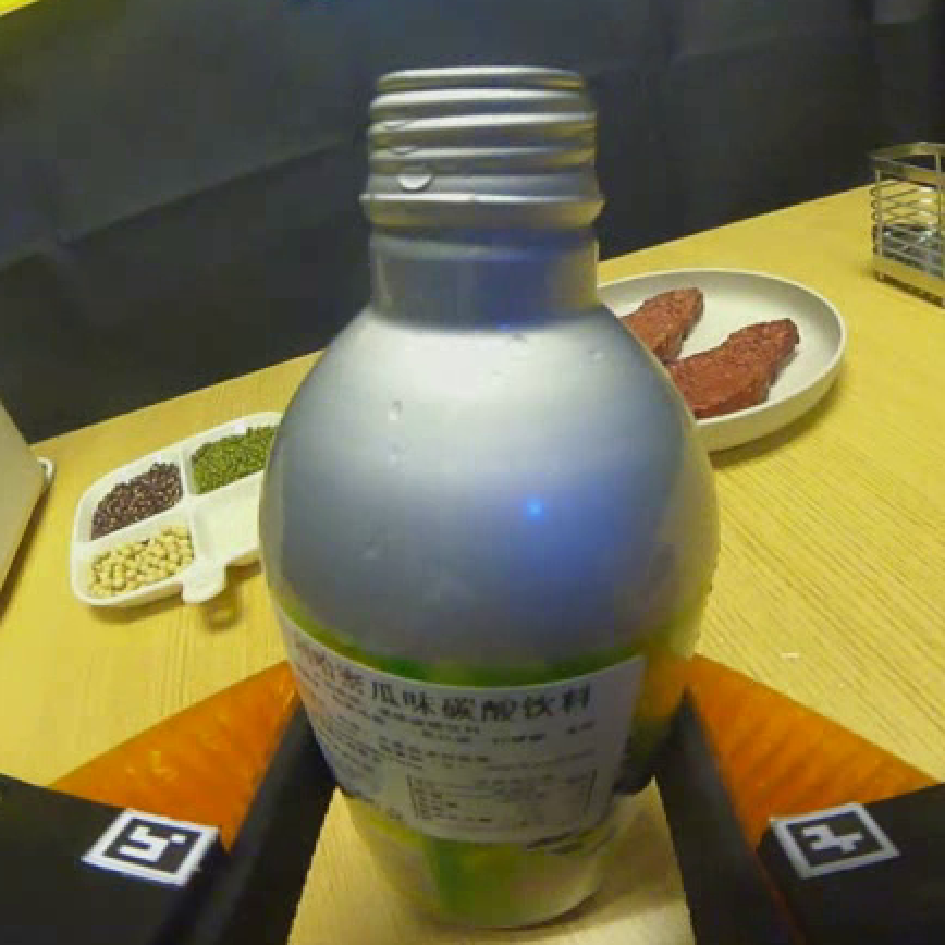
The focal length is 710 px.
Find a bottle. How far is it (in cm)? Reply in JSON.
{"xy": [488, 488], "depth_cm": 7.5}
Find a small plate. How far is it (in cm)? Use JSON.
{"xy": [750, 299], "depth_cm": 43.5}
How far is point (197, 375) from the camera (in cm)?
61.5
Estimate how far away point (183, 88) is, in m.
0.524
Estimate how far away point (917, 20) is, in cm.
68.3
